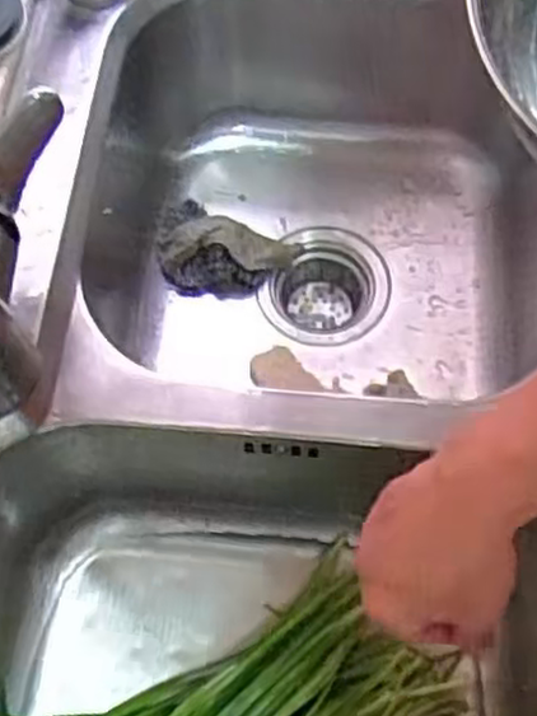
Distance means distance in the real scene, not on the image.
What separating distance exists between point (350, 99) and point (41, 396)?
0.40 meters

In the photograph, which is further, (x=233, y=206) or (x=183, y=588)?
(x=233, y=206)

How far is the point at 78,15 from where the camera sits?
0.65 m

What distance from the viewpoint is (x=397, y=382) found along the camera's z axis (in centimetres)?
72.1

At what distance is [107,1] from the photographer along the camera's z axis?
66.1 cm

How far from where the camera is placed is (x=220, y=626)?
2.183 feet

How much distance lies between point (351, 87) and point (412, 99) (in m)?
0.05

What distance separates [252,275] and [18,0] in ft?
0.91

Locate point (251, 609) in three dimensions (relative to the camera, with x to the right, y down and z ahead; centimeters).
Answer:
(-1.2, 18.1, 66.6)

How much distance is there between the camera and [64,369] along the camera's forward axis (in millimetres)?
556

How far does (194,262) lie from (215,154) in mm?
117

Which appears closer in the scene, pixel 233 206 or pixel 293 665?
pixel 293 665

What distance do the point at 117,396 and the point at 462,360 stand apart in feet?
1.04

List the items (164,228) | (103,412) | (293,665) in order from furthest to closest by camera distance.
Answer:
(164,228)
(293,665)
(103,412)

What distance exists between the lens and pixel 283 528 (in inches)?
26.82

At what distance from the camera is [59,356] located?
559 millimetres

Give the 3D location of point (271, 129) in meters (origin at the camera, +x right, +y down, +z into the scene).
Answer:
(0.003, -0.206, 0.801)

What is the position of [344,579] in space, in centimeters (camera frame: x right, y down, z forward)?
(5.5, 16.0, 66.6)

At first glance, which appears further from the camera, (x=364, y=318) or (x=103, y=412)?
(x=364, y=318)

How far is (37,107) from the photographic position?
489 millimetres

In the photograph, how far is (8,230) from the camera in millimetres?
494

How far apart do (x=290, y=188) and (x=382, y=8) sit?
0.18 meters

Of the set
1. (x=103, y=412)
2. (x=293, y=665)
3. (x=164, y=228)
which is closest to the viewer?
(x=103, y=412)
